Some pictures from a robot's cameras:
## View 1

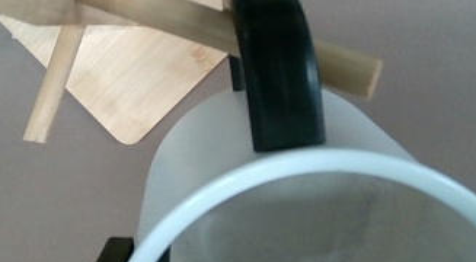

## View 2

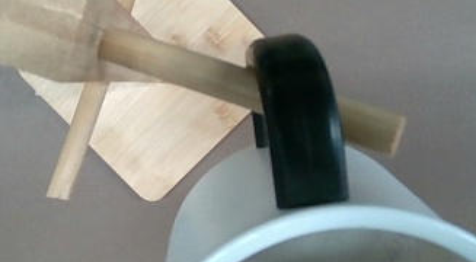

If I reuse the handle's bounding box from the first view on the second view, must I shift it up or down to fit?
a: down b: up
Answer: a
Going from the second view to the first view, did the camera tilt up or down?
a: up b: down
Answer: b
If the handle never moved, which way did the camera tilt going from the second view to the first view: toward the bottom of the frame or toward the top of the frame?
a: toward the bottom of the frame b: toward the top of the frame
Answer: a
